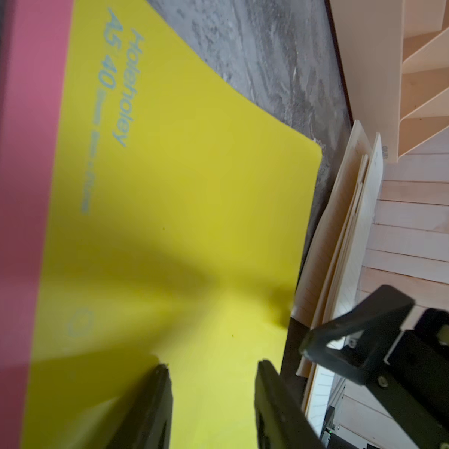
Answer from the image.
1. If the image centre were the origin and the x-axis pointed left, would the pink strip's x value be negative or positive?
positive
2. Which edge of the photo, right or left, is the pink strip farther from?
right
